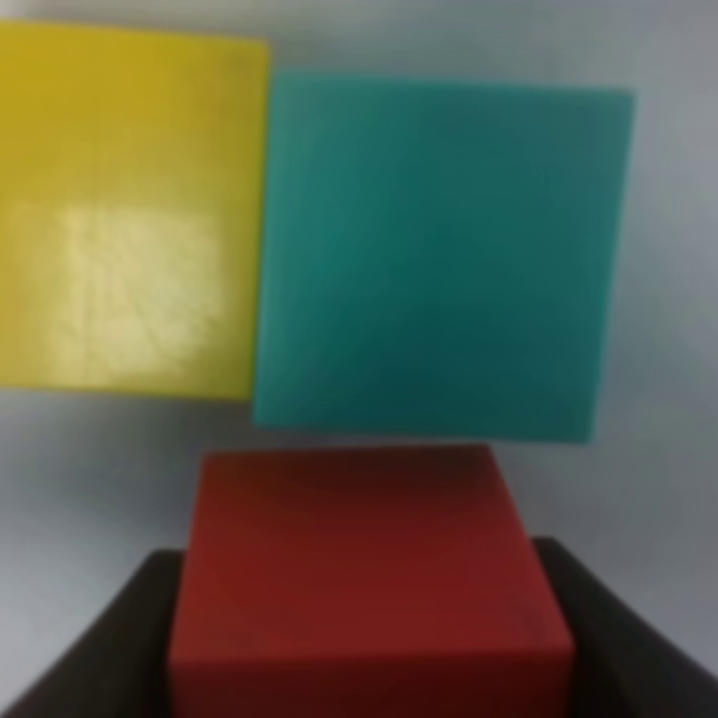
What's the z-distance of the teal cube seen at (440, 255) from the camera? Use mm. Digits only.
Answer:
94
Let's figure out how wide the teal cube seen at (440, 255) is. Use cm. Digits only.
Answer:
3.7
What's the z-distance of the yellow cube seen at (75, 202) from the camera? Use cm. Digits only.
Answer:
9.6
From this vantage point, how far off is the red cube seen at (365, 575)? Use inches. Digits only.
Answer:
3.9
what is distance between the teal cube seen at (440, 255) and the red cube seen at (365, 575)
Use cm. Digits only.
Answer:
3.6
